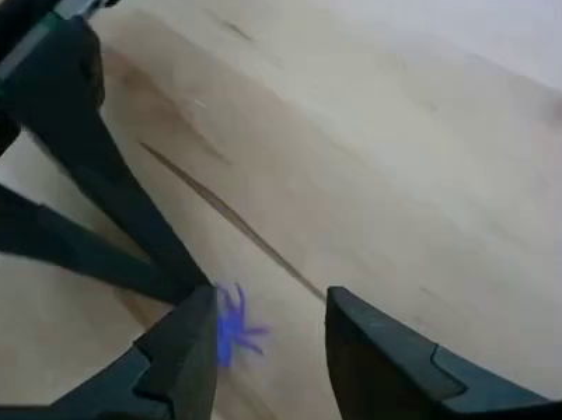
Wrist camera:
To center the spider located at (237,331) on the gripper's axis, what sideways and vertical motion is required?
1.0 centimetres left, 2.0 centimetres down
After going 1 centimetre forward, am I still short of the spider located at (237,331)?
Yes
